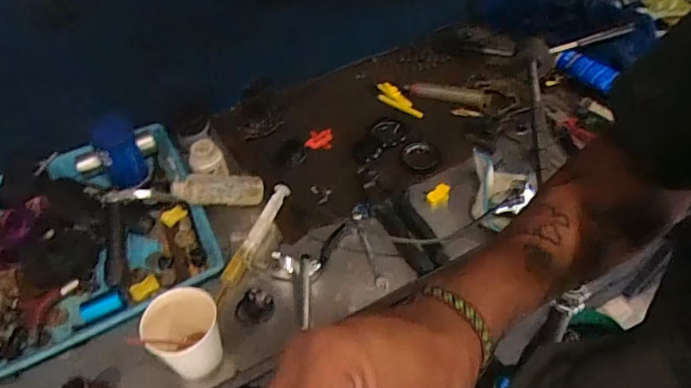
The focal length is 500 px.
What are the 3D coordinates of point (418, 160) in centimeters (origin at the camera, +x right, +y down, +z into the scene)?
(10.7, -4.8, 72.6)

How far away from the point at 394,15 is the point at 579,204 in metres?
0.694

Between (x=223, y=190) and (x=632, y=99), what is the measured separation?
468 millimetres

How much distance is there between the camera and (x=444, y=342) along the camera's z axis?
237 mm

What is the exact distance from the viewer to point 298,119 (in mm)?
773

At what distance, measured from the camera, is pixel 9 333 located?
0.558 metres

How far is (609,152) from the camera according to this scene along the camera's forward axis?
35.2 cm

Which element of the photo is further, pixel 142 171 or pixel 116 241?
pixel 142 171

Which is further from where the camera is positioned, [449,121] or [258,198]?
[449,121]

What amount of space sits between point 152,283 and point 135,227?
83 millimetres

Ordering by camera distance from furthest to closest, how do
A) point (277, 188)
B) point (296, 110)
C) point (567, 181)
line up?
1. point (296, 110)
2. point (277, 188)
3. point (567, 181)

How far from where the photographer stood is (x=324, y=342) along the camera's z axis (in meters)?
0.218

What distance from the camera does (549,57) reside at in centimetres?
81.5

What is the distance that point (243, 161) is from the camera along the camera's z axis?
2.362ft

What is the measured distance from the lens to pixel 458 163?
729 millimetres

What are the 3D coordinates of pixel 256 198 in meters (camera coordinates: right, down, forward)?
(-0.119, 0.006, 0.663)

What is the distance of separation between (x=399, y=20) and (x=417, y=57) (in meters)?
0.114

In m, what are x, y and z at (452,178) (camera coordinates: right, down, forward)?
(0.154, -0.023, 0.716)

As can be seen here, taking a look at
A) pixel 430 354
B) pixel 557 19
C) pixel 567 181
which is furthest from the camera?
pixel 557 19

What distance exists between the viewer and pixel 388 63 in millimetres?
862

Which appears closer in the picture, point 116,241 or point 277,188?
point 116,241

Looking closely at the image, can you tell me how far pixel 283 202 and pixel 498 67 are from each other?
17.41 inches

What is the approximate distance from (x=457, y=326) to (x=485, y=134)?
0.564m
